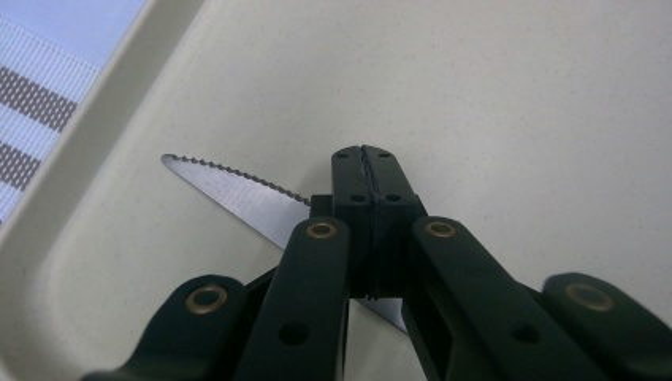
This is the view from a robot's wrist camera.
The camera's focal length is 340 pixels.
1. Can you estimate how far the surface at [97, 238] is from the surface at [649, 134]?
188mm
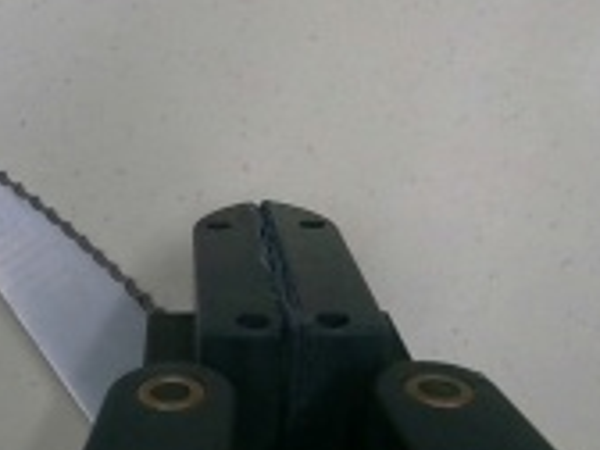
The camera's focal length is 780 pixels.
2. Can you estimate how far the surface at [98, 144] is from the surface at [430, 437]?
70mm
